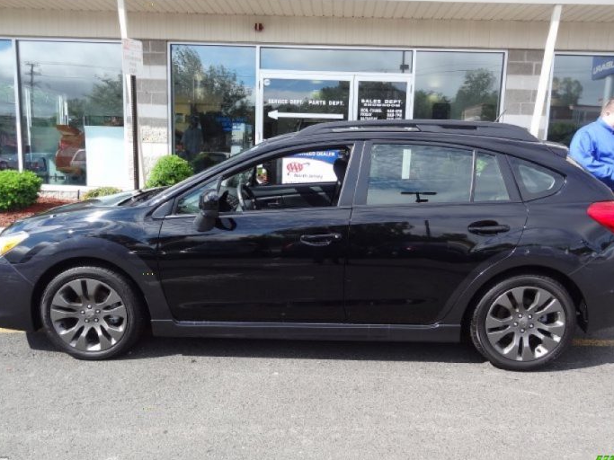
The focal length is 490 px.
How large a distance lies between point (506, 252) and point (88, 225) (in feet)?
9.52

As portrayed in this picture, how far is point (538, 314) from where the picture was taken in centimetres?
332

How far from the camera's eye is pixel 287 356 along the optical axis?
3.66 m

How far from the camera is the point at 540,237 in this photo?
3251mm

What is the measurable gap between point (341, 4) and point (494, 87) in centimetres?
340

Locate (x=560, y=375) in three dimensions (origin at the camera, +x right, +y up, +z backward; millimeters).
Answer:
(1778, -1024, -3356)

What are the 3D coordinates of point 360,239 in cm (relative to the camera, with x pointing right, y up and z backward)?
(36, -6, -332)

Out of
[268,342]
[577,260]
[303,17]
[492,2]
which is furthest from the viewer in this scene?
[303,17]

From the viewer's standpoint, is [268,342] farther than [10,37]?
No

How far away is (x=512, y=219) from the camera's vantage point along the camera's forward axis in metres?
3.29

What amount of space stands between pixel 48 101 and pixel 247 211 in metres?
8.42

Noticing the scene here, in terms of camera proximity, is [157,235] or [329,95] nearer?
[157,235]

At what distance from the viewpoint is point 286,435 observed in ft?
8.77

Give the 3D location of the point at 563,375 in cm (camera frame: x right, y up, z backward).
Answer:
(181, -102, -337)

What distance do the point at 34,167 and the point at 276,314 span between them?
28.8 ft

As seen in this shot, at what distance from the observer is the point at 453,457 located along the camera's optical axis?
247cm

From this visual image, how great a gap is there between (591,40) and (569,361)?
24.9 feet

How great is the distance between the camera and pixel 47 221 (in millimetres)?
3581

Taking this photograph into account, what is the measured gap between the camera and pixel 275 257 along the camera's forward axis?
335cm

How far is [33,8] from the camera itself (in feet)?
30.3

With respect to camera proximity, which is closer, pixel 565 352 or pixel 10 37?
pixel 565 352

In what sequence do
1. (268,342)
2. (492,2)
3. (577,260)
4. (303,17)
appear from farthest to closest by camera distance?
1. (303,17)
2. (492,2)
3. (268,342)
4. (577,260)

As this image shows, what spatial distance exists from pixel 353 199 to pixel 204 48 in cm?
715
